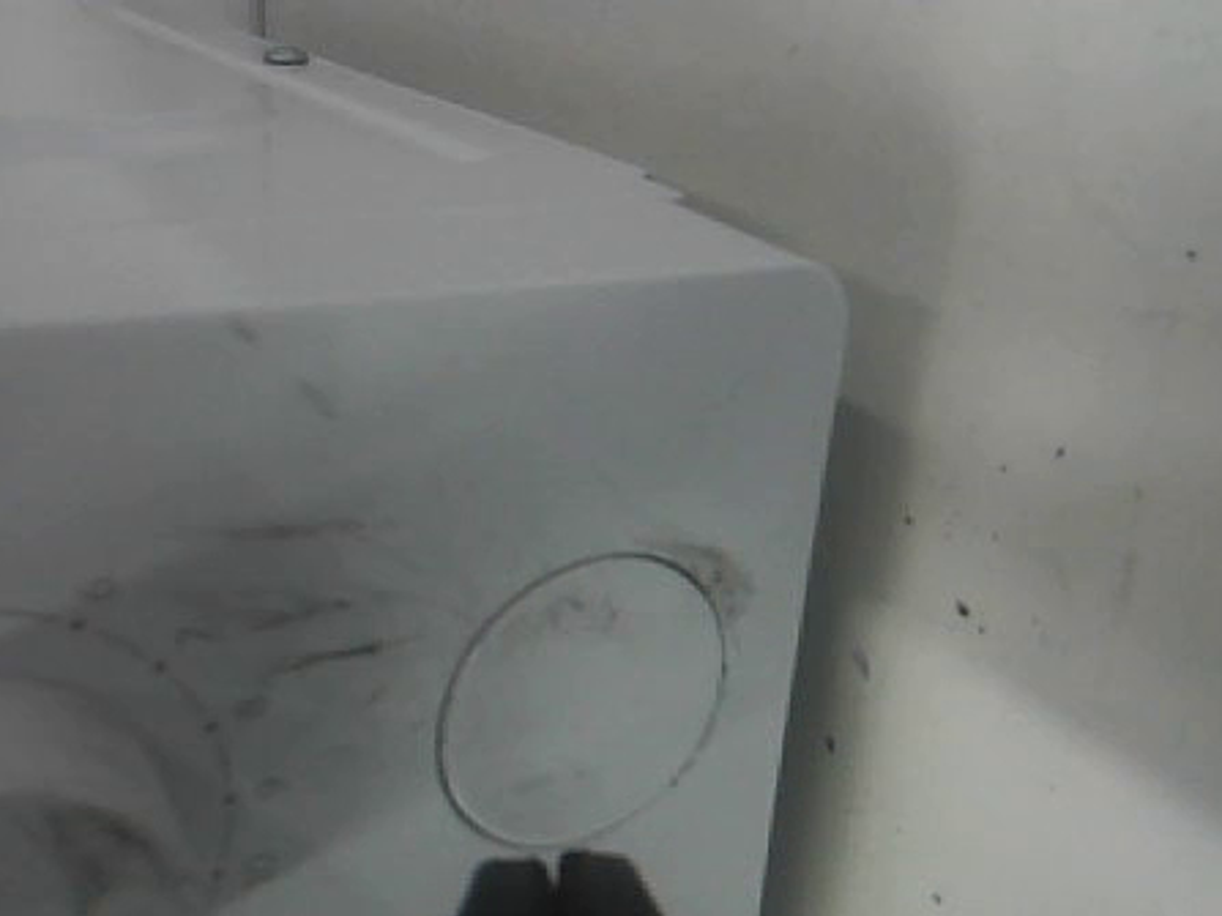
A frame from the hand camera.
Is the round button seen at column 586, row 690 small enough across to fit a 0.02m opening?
No.
